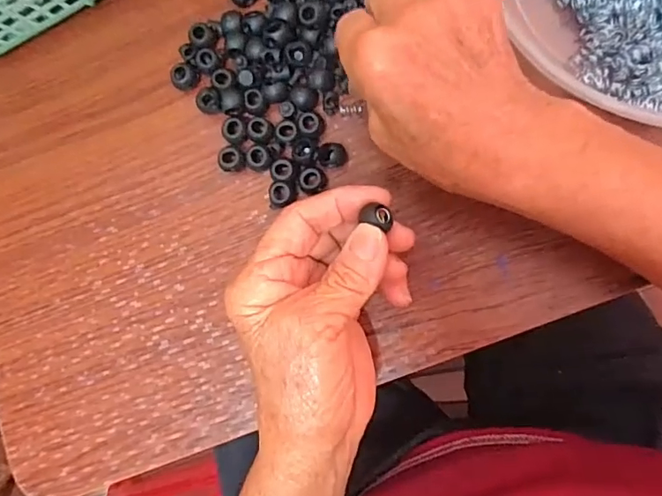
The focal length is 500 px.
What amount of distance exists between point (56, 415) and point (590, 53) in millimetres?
360

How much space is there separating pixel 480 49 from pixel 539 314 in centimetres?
14.4

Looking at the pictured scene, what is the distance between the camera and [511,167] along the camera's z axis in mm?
193

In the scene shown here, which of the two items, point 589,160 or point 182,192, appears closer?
point 589,160

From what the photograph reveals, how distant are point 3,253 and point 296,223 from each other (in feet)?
0.65

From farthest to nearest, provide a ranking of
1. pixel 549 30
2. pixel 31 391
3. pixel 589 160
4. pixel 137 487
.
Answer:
pixel 137 487, pixel 31 391, pixel 549 30, pixel 589 160

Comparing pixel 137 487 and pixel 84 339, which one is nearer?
pixel 84 339

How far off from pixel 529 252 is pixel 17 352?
0.30 metres

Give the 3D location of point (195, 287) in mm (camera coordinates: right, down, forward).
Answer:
(-77, 22, 288)

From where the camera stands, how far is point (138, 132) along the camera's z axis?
304 millimetres

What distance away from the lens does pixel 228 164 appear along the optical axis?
0.28 m

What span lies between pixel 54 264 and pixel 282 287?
166 mm

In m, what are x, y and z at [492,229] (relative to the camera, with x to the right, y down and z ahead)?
(0.087, -0.010, 0.265)

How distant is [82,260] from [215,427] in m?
0.12

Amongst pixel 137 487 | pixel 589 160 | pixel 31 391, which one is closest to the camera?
pixel 589 160

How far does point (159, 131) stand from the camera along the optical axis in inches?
11.86

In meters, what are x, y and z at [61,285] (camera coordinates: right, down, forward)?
(-0.159, 0.021, 0.301)

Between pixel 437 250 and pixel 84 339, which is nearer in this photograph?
pixel 437 250

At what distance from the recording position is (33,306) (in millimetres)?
301

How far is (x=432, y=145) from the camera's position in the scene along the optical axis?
0.658ft

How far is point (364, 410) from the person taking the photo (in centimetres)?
23.8

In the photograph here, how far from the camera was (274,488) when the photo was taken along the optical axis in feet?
0.73

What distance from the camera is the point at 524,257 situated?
26.5 centimetres
